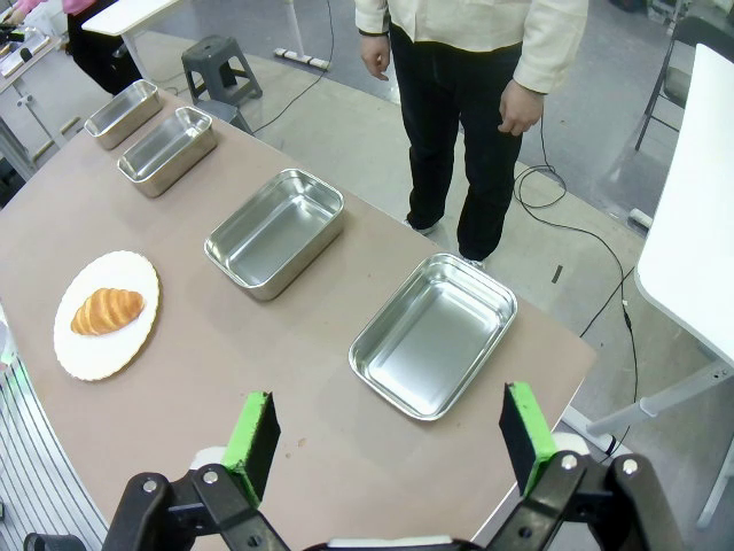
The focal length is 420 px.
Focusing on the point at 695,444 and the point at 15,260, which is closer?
the point at 15,260

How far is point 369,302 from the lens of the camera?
21.02 inches

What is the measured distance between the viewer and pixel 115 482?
1.444 ft

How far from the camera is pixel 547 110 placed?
1.985 meters

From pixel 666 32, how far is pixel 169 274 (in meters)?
4.095

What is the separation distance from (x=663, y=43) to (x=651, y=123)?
137.6cm

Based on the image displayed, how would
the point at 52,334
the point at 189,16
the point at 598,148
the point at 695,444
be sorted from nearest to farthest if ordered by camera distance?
1. the point at 52,334
2. the point at 695,444
3. the point at 598,148
4. the point at 189,16

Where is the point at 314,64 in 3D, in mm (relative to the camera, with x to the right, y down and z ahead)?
(-335, -1383, 2363)

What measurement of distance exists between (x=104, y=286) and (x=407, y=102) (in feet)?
2.866

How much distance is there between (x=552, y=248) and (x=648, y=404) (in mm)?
869

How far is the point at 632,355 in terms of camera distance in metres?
1.305

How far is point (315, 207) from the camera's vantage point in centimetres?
60.9

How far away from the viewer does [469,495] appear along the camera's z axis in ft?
1.338

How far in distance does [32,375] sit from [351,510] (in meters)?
0.570

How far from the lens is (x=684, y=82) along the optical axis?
55.25 inches

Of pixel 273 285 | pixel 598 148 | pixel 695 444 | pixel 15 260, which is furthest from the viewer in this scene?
pixel 598 148

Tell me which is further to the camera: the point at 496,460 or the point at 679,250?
the point at 679,250

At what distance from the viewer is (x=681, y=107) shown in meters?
1.441

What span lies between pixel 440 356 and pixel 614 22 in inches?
141.00

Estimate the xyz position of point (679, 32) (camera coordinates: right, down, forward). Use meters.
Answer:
(1.542, -1.240, 1.343)

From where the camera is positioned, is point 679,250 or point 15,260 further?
point 15,260

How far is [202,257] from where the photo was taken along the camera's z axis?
1.958ft

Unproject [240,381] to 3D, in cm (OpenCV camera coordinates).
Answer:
(-16.1, 12.3, 49.7)
